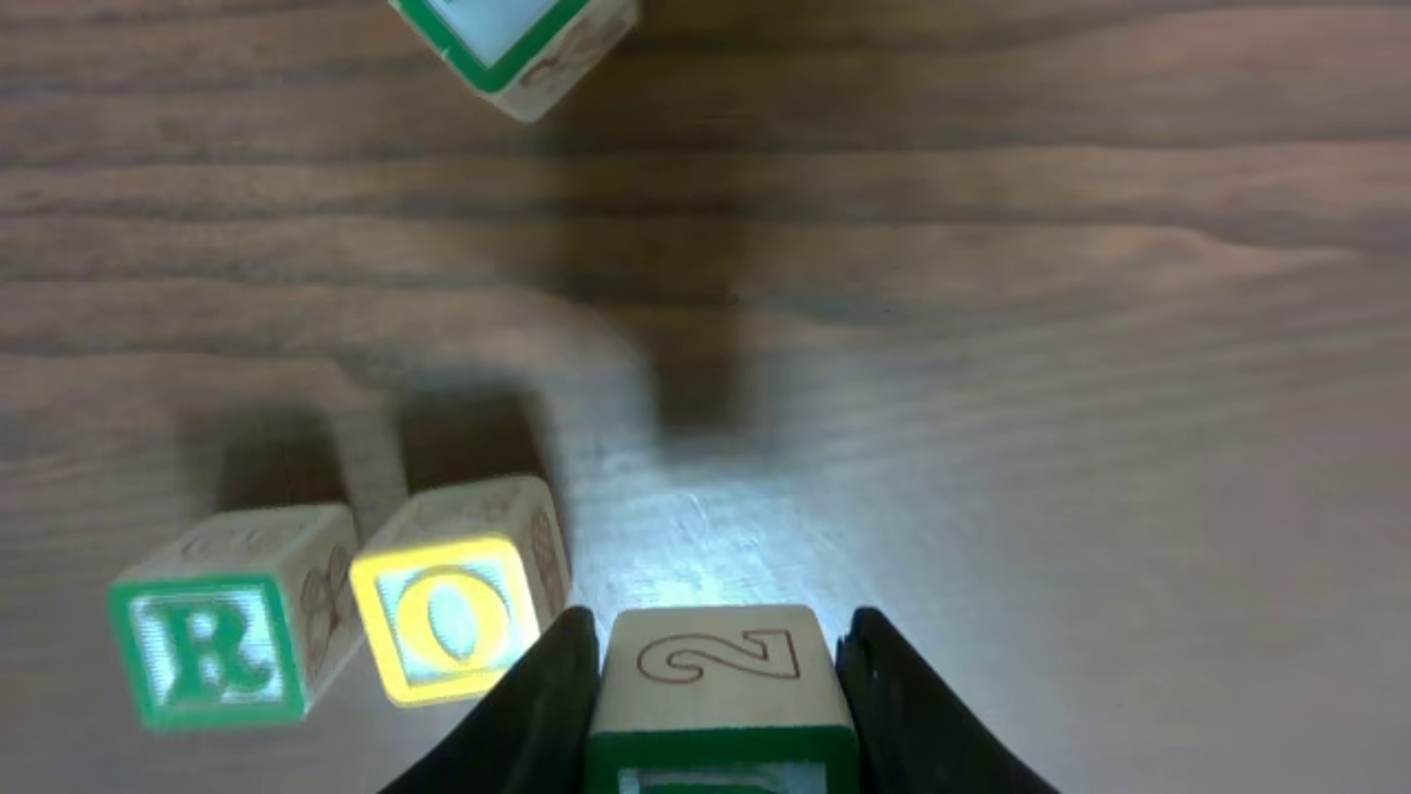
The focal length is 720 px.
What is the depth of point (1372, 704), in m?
0.18
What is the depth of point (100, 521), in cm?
15.0
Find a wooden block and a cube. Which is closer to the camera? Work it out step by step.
Wooden block: pixel (722, 717), depth ≈ 7.4 cm
Cube: pixel (237, 631), depth ≈ 12.4 cm
Depths: 7.4 < 12.4
Answer: wooden block
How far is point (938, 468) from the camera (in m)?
0.16
